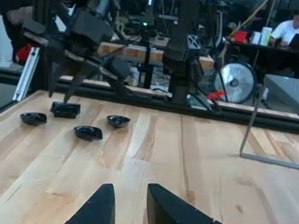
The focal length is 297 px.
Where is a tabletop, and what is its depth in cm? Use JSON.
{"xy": [3, 197], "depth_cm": 36.4}
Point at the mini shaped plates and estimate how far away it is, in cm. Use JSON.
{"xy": [88, 131], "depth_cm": 54.5}
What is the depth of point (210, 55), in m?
0.693
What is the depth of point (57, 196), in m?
0.379
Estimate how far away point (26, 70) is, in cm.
72.2
